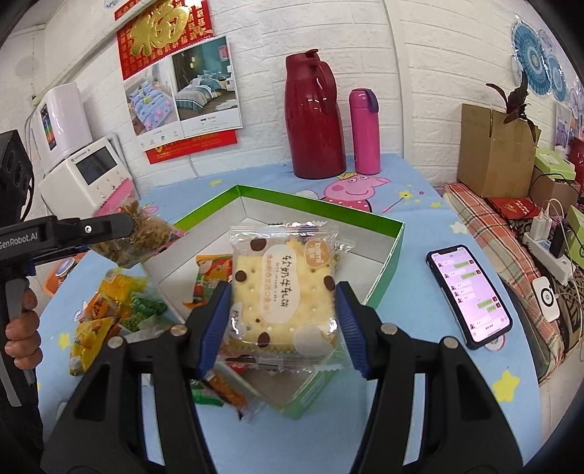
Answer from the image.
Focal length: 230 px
is there a pale blue cartoon-print cloth here
Reply YES or NO. Answer: YES
How far away does the lit smartphone sit from the point where this was shot? Answer: 6.9 in
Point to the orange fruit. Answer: not found
